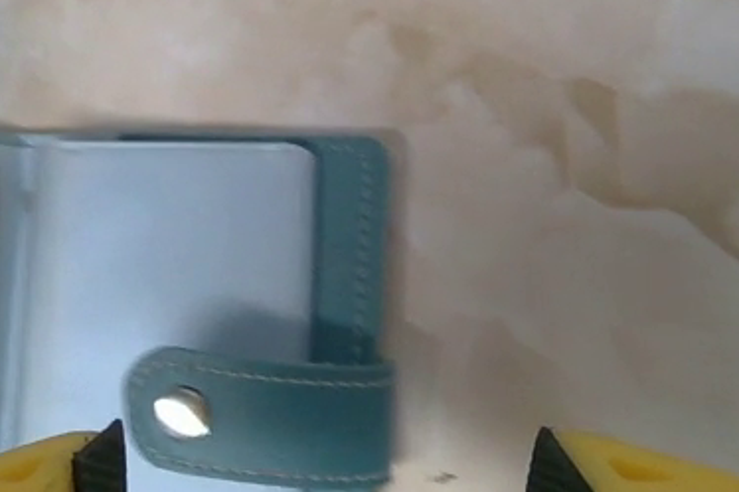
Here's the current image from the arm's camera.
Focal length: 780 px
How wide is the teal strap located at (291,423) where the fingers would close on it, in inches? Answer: 0.8 inches or so.
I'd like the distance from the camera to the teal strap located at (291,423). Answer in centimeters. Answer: Close to 13.6 centimeters.
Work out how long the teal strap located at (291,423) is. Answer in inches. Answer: About 1.9 inches.
